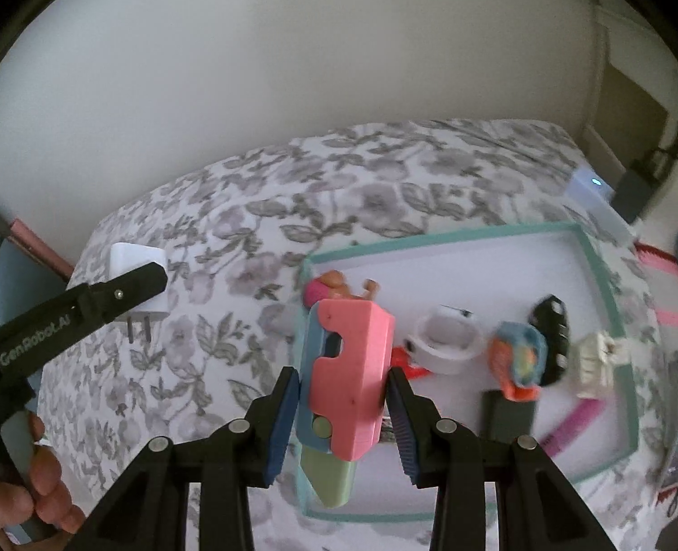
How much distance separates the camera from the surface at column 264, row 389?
242 mm
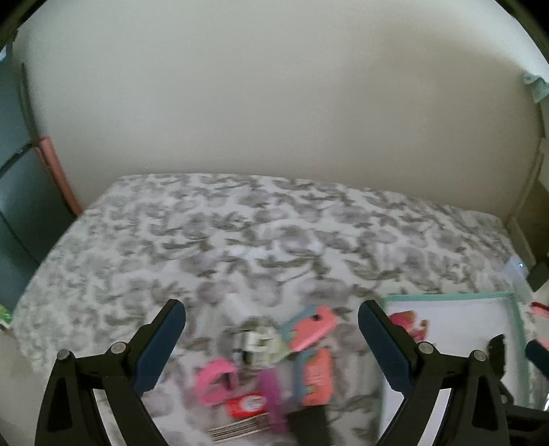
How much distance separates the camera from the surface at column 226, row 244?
387 mm
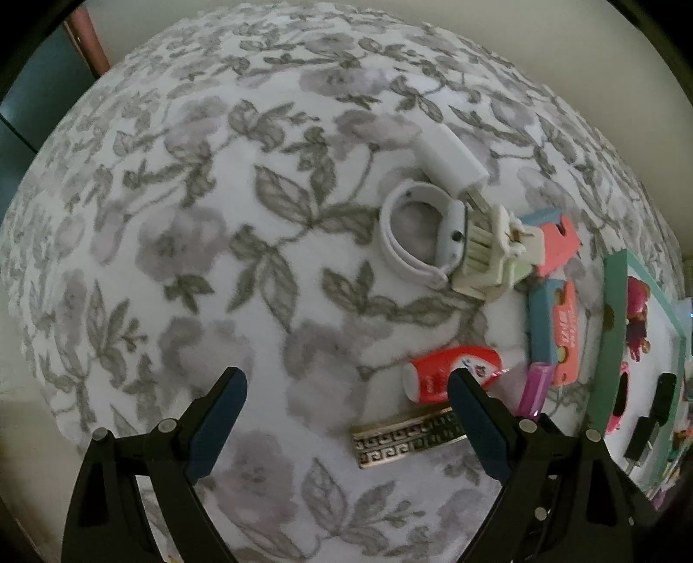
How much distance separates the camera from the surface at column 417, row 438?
118 mm
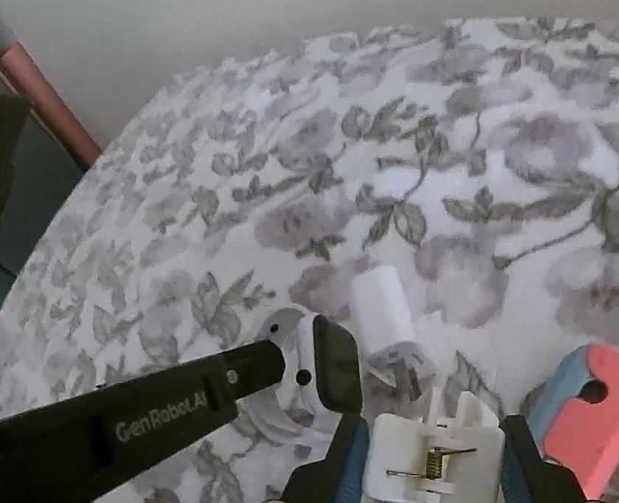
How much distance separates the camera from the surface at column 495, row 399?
183 mm
